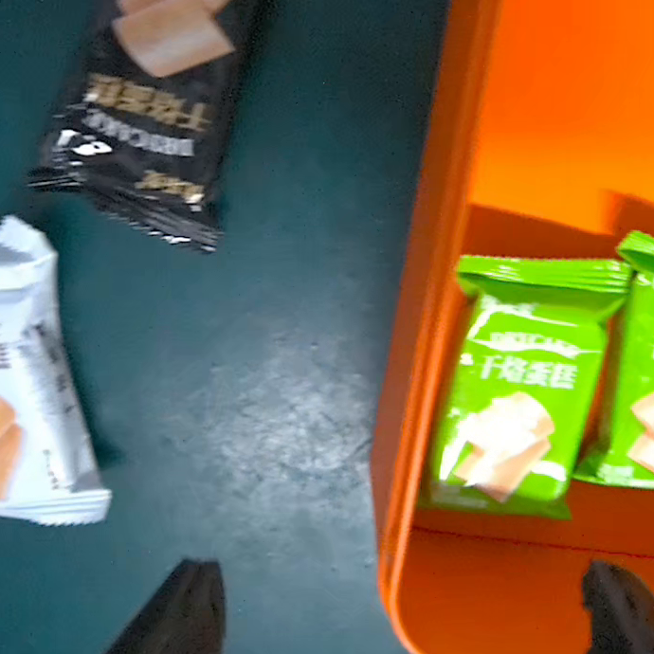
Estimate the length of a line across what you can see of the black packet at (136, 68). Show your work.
Physical size ~ 4.3 cm
Opposite edges: (78, 56), (239, 91)
Apparent size = sqrt((239 - 78)**2 + (91 - 56)**2) = 165 px
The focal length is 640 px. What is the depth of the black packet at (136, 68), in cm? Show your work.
Distance = focal length * physical size / apparent size = 640 * 4.3 / 165 = 16.7 cm
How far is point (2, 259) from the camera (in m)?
0.175
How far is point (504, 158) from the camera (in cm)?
19.1
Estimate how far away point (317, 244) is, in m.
0.194
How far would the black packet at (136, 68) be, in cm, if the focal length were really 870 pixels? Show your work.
Distance = focal length * physical size / apparent size = 870 * 4.3 / 165 = 22.7 cm
